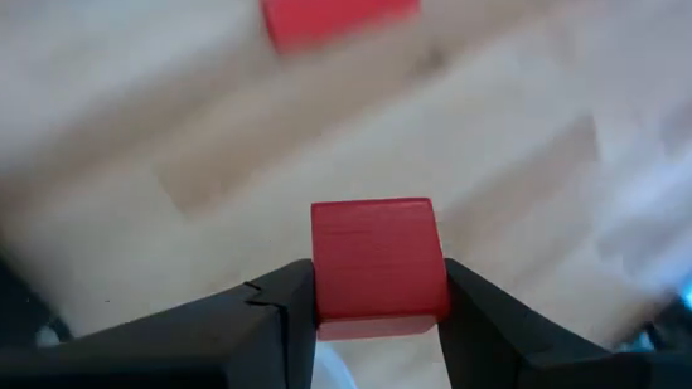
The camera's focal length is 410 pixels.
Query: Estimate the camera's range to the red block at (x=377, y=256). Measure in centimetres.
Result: It's 9.4 cm away.
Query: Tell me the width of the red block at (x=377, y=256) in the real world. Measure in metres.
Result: Somewhere near 0.029 m.
